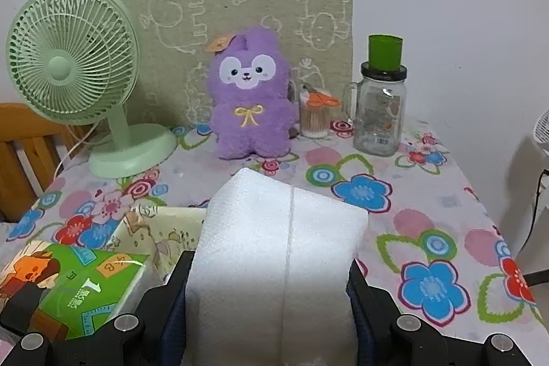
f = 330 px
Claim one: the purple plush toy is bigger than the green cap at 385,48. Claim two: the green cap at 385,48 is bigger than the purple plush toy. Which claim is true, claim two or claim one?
claim one

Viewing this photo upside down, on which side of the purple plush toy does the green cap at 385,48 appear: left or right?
left

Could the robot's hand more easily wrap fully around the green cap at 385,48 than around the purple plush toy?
yes

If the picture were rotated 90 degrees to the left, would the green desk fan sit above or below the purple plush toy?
below

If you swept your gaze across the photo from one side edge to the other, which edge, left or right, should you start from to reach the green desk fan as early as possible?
left

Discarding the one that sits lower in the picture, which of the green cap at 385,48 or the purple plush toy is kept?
the green cap

